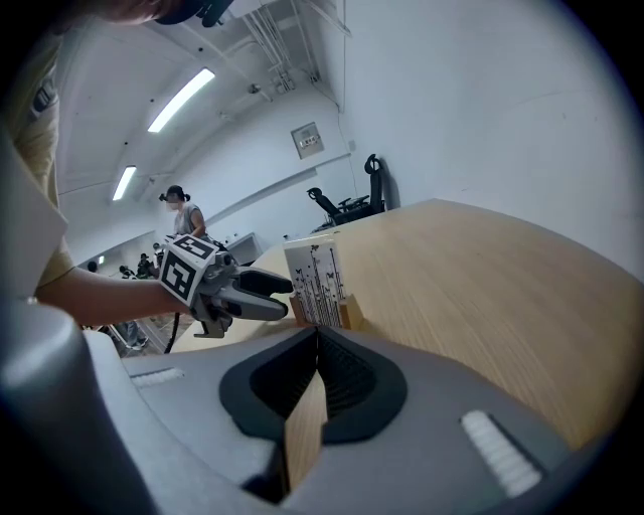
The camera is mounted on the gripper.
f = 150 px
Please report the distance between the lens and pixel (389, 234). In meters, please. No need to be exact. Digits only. 0.46
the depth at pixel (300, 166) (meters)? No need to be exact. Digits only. 2.44
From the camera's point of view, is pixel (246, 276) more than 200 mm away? Yes.
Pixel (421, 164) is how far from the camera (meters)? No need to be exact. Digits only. 0.68
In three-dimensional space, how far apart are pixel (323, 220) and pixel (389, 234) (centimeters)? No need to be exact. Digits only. 249
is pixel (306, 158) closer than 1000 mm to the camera No.
